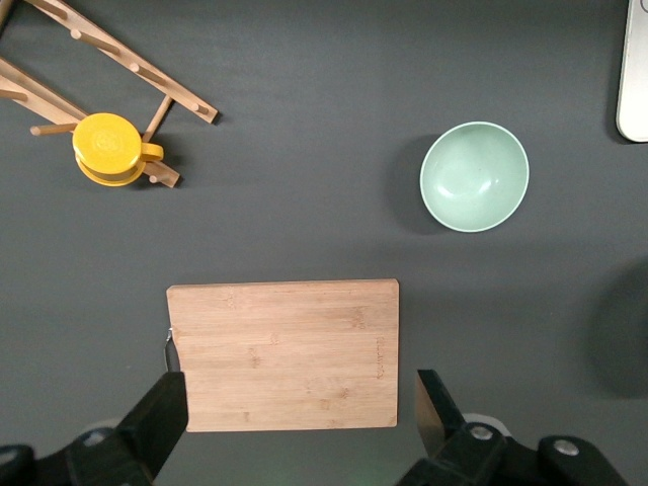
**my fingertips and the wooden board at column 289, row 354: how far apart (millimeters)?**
431 mm

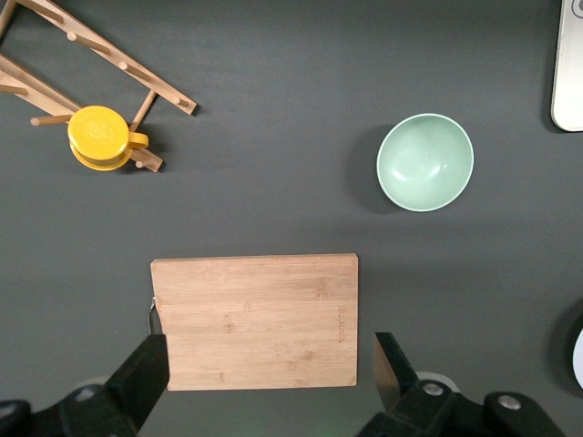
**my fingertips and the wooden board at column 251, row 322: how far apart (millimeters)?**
438 mm

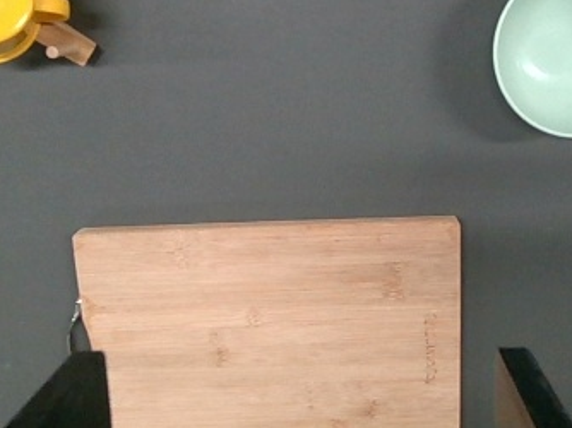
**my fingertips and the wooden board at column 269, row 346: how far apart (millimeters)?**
443 mm

